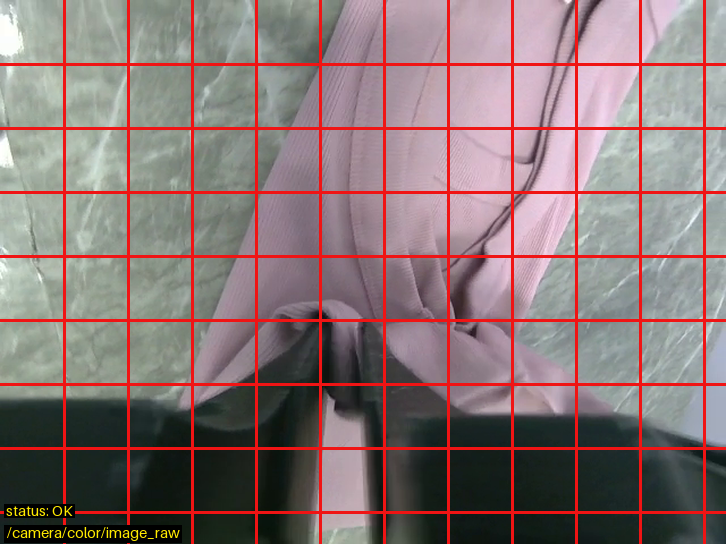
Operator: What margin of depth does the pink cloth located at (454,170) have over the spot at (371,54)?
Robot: The range offset of the pink cloth located at (454,170) beyond the spot at (371,54) is 4.2 cm.
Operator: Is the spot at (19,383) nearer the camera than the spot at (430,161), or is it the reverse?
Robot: Weighing the spot at (19,383) against the spot at (430,161) for camera distance, the nearer is the spot at (19,383).
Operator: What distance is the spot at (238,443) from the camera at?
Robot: The spot at (238,443) appears at a camera distance of 4.5 cm.
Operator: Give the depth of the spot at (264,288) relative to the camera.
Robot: The spot at (264,288) appears at a camera distance of 19.0 cm.
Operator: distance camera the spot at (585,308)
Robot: The picture puts the spot at (585,308) at a depth of 33.3 cm.
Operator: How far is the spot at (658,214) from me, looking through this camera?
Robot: From the look of it, the spot at (658,214) is 33.3 cm from the camera.
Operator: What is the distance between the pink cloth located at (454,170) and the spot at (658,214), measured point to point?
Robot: The pink cloth located at (454,170) and the spot at (658,214) are 21.6 cm apart.
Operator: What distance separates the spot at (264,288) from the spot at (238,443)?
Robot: The actual distance between the spot at (264,288) and the spot at (238,443) is close to 14.8 cm.
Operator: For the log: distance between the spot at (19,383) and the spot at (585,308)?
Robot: The 3D distance between the spot at (19,383) and the spot at (585,308) comes to 34.2 cm.
